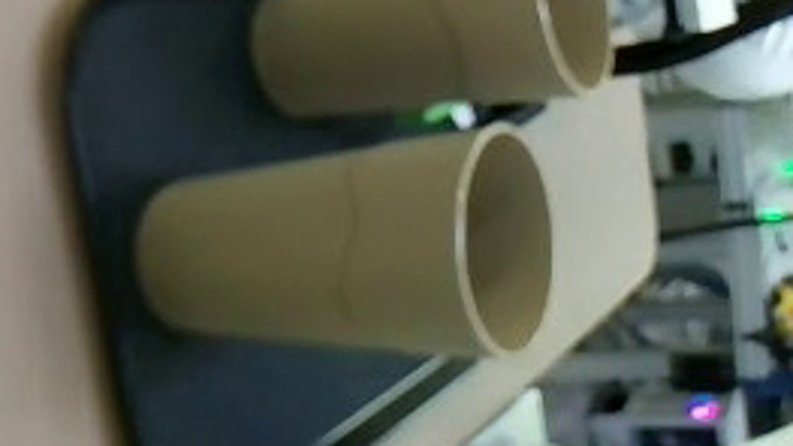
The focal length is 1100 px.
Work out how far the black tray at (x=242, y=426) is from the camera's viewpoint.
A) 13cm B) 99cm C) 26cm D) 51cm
D
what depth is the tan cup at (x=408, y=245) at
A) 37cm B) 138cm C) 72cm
A
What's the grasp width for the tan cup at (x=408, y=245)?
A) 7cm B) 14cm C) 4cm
A
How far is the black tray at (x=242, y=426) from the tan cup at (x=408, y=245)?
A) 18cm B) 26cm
A
